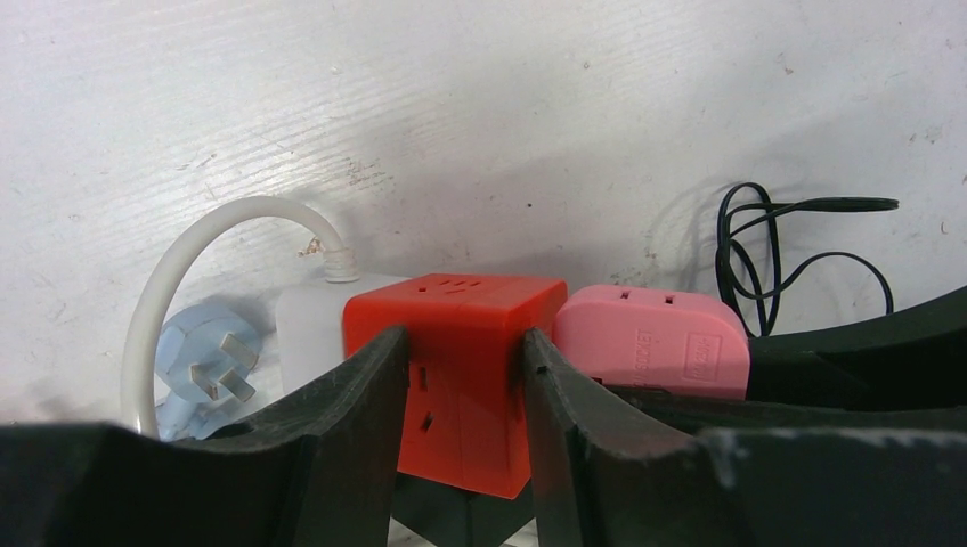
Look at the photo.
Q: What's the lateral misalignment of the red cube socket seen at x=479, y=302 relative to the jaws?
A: Right 0.5 cm
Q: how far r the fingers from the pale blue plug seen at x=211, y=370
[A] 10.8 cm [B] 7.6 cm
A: A
